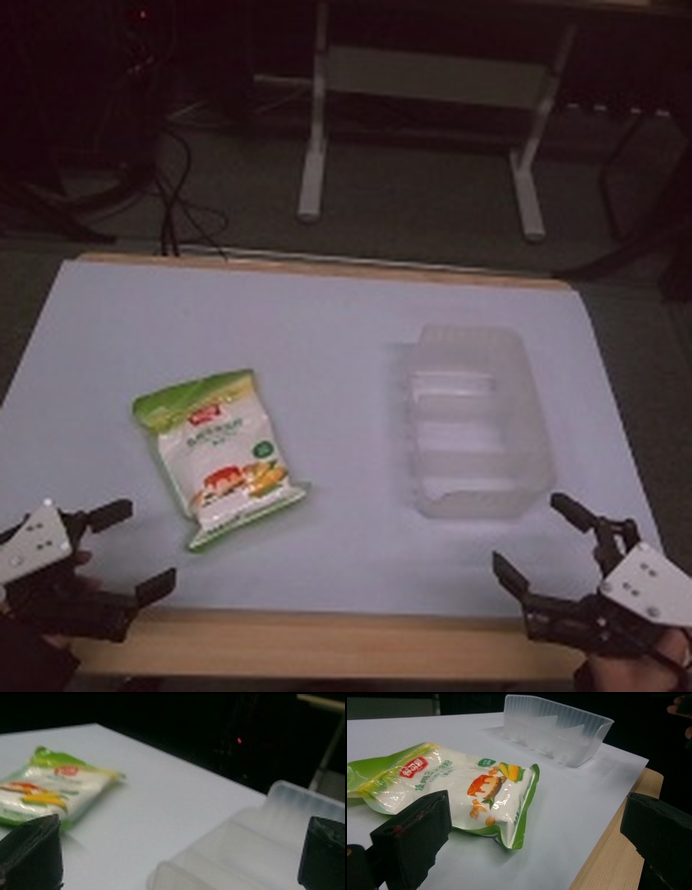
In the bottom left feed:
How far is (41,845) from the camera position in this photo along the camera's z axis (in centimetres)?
7.7

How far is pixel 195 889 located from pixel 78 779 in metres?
0.298

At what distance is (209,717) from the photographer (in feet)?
5.777

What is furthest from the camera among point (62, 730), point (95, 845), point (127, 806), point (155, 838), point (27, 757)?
point (62, 730)

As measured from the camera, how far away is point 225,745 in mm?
2079

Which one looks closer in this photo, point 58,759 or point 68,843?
point 68,843

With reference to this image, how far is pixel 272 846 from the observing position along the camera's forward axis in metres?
0.311

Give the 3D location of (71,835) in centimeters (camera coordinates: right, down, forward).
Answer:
(-12.2, 5.2, 35.7)

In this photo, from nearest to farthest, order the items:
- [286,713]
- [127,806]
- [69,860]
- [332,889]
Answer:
[332,889]
[69,860]
[127,806]
[286,713]

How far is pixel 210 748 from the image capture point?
1866mm

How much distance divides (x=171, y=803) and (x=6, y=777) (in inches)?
9.94

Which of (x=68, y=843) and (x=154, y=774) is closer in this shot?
(x=68, y=843)

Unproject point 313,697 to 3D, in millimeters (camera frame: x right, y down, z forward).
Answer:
(518, -345, 1202)

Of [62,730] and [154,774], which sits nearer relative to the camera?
[154,774]

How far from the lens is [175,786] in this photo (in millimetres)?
544

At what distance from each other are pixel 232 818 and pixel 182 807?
124 mm

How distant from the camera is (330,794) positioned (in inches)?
70.26

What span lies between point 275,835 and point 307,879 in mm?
314

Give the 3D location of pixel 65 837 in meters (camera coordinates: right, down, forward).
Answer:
(-0.127, 0.054, 0.353)

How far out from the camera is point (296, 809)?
375mm

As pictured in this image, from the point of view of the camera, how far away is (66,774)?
0.445m

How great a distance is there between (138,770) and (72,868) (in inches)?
11.68

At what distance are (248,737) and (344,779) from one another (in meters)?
0.778
